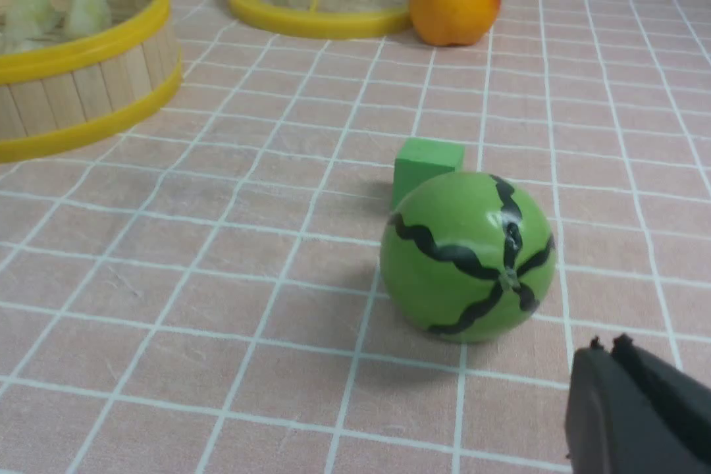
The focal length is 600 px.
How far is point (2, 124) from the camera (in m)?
0.382
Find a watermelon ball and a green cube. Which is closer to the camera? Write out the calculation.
Watermelon ball: pixel (467, 242), depth ≈ 23.9 cm
Green cube: pixel (428, 158), depth ≈ 33.9 cm
Compare the depths: 23.9 < 33.9
Closer to the camera: watermelon ball
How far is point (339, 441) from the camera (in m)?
0.248
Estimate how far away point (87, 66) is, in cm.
38.7
